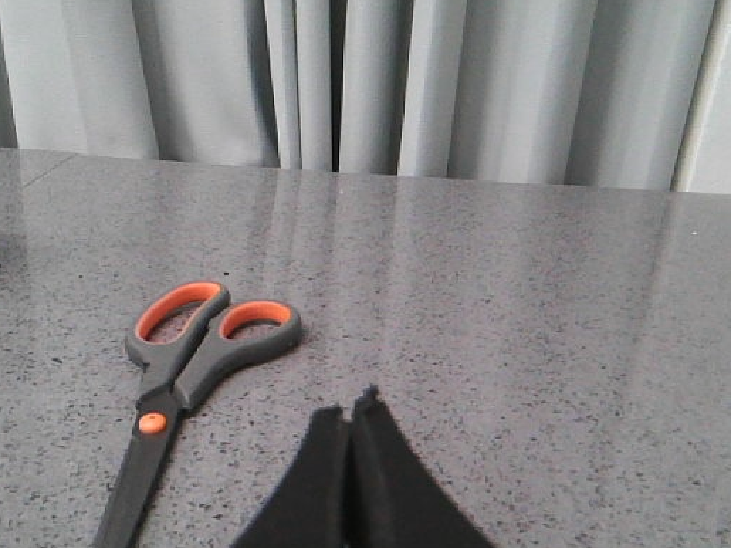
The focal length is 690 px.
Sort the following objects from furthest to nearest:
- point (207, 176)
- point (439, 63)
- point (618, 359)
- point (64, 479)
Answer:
point (439, 63), point (207, 176), point (618, 359), point (64, 479)

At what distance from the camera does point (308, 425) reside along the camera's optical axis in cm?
28.8

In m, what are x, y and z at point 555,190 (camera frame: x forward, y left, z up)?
(0.646, -0.176, 0.077)

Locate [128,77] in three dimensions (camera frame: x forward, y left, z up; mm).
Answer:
(632, 216, 179)

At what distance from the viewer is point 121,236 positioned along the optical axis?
464 mm

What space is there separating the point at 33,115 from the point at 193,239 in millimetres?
285

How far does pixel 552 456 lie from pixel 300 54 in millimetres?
473

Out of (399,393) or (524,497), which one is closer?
(524,497)

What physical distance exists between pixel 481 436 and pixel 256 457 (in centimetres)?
9.1

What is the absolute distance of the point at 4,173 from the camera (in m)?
0.57

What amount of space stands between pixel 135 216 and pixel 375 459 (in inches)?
17.63

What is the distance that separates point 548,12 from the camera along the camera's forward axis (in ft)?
2.05

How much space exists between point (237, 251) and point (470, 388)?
0.20m

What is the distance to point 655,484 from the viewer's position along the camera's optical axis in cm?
26.5

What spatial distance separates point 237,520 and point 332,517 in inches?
6.57

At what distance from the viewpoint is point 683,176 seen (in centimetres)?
68.8

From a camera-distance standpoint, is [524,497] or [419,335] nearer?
[524,497]

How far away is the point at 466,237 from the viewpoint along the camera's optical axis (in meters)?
0.51

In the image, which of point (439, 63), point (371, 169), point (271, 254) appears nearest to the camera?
point (271, 254)

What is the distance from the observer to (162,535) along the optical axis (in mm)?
224

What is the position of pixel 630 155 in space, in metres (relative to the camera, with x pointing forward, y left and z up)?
(0.678, -0.256, 0.114)

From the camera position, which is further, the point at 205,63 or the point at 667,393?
the point at 205,63

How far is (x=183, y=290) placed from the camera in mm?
366
